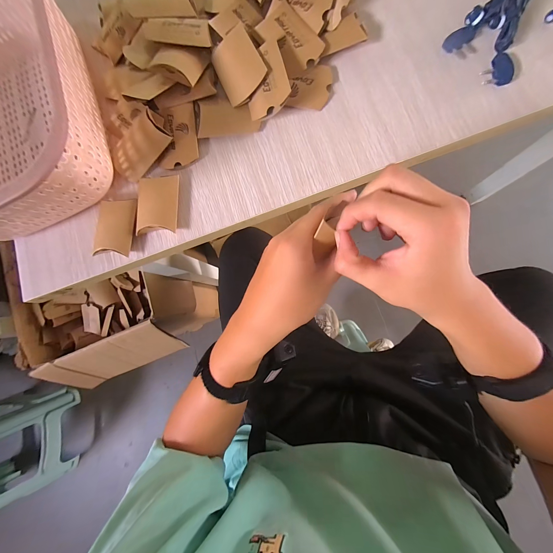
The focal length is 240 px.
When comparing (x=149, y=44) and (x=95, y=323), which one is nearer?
(x=149, y=44)

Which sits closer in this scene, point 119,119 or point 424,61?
point 424,61

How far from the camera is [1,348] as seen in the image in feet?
4.856

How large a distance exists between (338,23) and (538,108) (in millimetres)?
250

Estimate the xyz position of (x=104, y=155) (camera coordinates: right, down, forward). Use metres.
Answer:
(-0.222, -0.157, 0.317)

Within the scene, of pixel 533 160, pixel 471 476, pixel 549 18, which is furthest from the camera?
pixel 533 160

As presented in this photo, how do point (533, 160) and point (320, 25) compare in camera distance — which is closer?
point (320, 25)

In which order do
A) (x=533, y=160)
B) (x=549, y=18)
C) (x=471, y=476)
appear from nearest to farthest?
(x=549, y=18)
(x=471, y=476)
(x=533, y=160)

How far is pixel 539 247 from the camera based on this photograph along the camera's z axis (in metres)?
1.032

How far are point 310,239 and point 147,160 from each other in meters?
0.259

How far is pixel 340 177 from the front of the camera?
0.294 meters

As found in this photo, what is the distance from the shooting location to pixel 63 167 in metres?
0.256

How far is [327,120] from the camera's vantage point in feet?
1.001

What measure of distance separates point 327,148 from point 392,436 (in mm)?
405

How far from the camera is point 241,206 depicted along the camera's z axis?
0.308 meters

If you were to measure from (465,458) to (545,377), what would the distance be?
0.244 metres

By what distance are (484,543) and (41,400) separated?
5.480 feet

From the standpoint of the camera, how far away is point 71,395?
1.275m

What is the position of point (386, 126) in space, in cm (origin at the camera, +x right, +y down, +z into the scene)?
(13.3, -18.2, 29.6)

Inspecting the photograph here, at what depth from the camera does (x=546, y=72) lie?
0.914ft

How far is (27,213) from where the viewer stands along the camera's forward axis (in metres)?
0.292

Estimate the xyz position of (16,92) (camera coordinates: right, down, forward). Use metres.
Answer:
(-0.392, -0.277, 0.369)

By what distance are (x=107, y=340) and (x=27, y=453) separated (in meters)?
1.467
